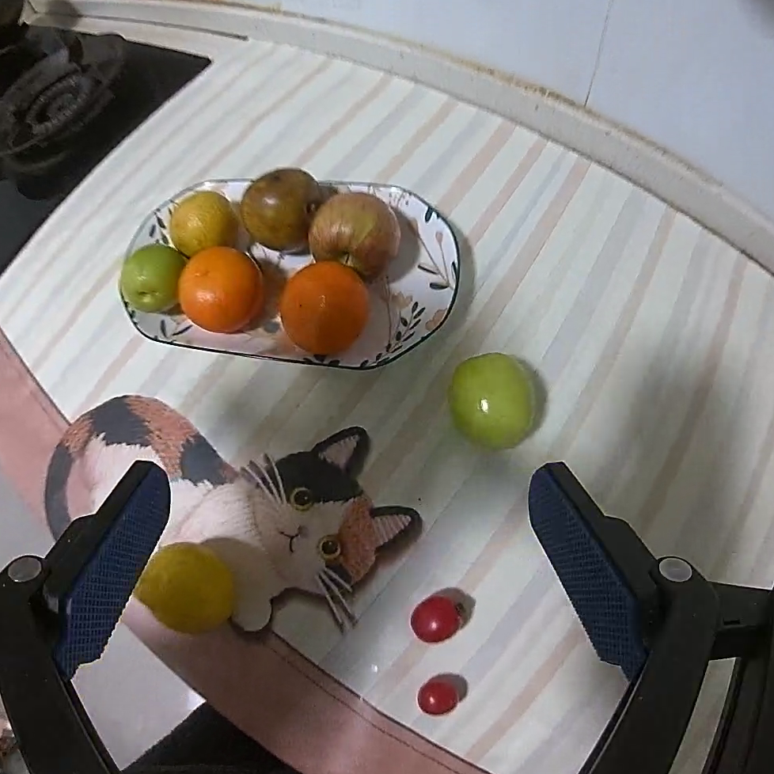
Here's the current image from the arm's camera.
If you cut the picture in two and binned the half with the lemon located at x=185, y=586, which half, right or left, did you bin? Left.
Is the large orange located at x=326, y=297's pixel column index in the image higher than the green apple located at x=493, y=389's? No.
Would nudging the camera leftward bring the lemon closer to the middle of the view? Yes.
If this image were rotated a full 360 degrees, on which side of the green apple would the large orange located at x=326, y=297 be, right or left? Left.
